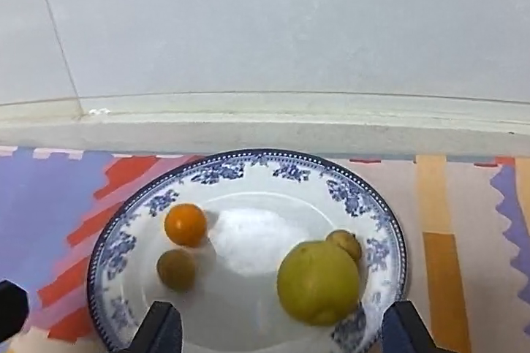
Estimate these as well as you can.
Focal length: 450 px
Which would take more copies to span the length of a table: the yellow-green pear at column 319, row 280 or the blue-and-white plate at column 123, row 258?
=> the yellow-green pear
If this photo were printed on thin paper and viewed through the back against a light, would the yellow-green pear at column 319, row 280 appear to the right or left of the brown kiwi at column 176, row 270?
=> left
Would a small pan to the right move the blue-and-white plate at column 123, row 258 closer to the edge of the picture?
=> yes
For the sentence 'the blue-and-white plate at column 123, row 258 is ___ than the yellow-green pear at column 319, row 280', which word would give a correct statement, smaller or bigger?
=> bigger
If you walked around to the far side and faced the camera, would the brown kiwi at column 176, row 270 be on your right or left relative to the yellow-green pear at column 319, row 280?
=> right
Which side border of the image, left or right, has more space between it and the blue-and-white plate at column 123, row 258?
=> right
